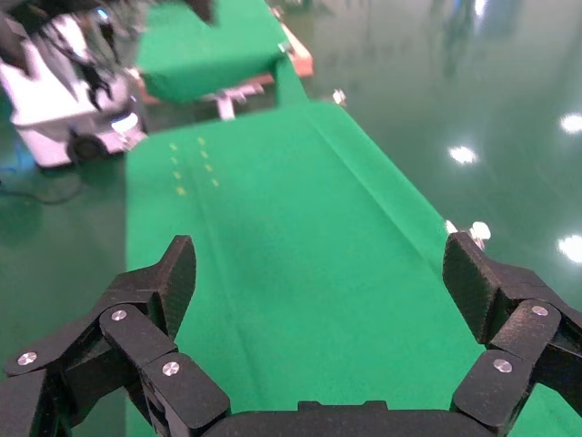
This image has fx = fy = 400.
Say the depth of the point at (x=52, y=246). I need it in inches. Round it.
That's 53 in.
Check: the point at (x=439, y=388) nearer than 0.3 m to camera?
No.
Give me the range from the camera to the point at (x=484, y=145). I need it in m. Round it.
That's 1.48 m.
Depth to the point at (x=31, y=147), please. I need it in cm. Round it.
That's 162 cm.
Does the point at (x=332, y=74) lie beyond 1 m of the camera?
Yes.
